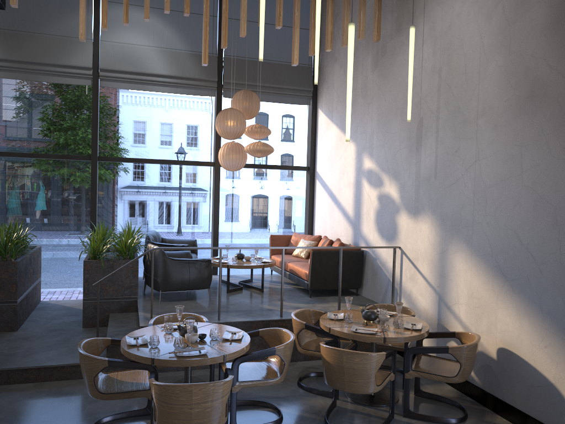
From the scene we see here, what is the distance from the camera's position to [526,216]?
4382 millimetres

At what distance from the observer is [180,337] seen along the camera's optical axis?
14.0 ft

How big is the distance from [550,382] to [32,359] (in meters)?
5.06

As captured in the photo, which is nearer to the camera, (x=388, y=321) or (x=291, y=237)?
(x=388, y=321)

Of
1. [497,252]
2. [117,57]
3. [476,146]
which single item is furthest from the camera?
[117,57]

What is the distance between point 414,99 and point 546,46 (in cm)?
202

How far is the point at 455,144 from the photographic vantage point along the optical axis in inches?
210

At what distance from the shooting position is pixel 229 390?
340 cm

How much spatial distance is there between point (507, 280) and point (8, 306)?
584 cm

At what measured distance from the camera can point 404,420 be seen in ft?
14.7

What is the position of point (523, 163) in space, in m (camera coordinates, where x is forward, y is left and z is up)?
(4.42, -2.18, 0.44)

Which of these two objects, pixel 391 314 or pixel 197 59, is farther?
pixel 197 59

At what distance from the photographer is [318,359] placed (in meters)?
6.03

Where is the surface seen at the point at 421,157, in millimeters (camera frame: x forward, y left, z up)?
(5963, -1691, 669)

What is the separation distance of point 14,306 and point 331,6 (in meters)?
5.59

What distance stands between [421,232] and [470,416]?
215 cm

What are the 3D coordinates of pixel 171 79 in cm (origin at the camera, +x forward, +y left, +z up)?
(845, 191, 229)

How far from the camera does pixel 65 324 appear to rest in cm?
662

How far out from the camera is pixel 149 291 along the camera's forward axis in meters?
7.24

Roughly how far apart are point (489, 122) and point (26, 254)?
5941 mm

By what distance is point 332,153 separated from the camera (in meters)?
8.53

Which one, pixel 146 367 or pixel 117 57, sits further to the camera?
pixel 117 57

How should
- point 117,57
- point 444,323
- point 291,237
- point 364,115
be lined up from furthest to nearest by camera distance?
point 291,237 > point 117,57 > point 364,115 > point 444,323
